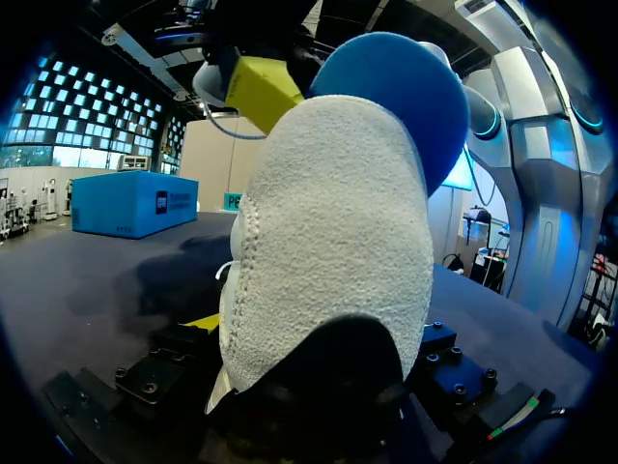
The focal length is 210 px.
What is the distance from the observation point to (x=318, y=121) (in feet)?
0.21

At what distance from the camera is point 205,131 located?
2.20 m

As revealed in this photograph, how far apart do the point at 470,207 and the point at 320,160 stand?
3.27 meters

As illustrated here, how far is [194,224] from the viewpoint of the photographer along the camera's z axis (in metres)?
0.56

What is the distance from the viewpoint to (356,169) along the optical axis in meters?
0.06

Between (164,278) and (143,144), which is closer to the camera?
(164,278)

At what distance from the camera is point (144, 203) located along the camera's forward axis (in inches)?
12.89

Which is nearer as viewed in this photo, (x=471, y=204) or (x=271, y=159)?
(x=271, y=159)

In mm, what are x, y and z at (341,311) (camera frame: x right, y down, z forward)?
(9, 21, 53)

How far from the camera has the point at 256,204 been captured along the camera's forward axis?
0.07m

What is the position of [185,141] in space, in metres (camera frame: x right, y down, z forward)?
(-1.657, -1.298, 2.208)

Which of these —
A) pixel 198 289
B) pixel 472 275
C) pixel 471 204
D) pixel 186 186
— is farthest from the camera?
pixel 471 204

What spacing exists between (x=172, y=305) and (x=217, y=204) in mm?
2456

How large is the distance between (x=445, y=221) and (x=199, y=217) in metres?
2.67

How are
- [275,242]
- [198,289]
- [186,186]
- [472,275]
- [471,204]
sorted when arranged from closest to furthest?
[275,242]
[198,289]
[186,186]
[472,275]
[471,204]

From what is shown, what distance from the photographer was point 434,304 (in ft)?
0.65

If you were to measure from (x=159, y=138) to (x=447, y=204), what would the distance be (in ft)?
26.43

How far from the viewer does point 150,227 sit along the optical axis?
1.182 ft

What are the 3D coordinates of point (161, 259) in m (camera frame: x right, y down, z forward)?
(-0.214, 0.034, 0.244)

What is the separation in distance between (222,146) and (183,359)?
8.782ft

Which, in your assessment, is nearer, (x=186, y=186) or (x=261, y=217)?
(x=261, y=217)

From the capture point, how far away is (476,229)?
203.7 cm

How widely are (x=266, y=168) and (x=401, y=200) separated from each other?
0.05m
